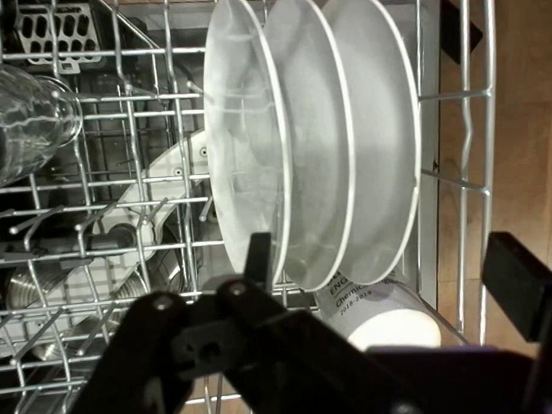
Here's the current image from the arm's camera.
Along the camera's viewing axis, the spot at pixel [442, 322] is 33.2 cm out.
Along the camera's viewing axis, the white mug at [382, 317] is 31.7 cm out.
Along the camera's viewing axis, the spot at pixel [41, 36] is 55.8 cm out.
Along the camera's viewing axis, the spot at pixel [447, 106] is 98.0 cm out.
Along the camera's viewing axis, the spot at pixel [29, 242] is 37.4 cm out.
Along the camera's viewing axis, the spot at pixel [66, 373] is 43.2 cm out.
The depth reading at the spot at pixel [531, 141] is 99.7 cm.
